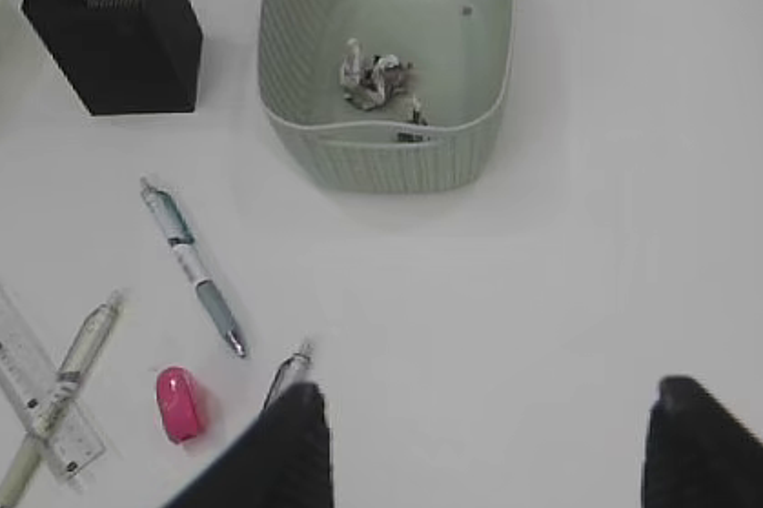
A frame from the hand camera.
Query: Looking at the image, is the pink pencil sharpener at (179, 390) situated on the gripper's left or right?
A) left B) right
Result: A)
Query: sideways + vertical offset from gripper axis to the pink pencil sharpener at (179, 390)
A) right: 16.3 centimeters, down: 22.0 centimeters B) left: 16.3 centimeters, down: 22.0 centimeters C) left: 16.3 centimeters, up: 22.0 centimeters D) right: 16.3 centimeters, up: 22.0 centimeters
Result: B)
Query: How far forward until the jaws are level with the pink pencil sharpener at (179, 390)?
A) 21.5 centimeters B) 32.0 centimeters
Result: B)
